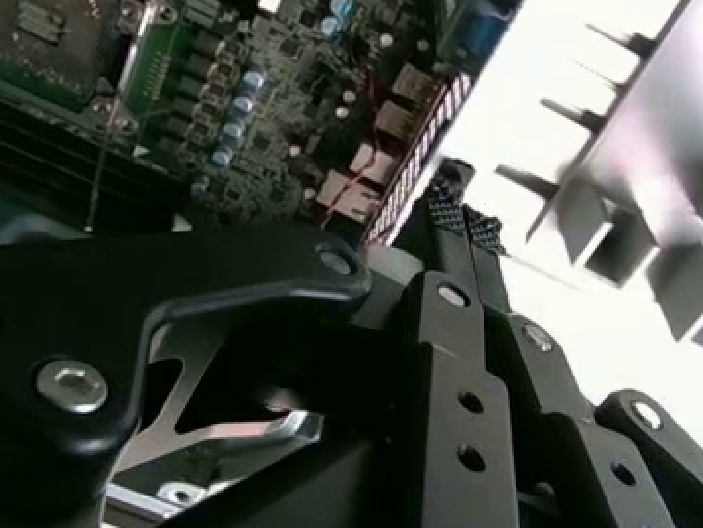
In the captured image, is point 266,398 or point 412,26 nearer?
point 266,398

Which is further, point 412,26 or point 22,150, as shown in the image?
point 22,150

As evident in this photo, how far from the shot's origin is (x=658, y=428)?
113mm

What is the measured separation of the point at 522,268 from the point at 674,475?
31.2cm

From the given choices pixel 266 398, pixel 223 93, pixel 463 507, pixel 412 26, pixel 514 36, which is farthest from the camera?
pixel 223 93

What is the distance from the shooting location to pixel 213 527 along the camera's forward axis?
0.227 feet

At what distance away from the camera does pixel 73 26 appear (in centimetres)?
34.2

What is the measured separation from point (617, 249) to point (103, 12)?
0.255 meters

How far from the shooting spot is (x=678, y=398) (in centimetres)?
44.5

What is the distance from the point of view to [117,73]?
351 mm

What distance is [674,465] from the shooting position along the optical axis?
4.11 inches

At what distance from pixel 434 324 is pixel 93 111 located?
29.1 centimetres

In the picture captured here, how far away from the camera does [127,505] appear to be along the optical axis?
10.80 inches

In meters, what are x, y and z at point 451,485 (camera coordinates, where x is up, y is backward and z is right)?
(-0.022, -0.077, 0.010)

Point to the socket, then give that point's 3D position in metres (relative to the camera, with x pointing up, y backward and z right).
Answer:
(38, 12), at (0.107, -0.341, -0.133)

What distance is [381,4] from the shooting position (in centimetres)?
32.9

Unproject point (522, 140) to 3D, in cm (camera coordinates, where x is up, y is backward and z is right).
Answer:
(5.9, -37.5, 8.3)
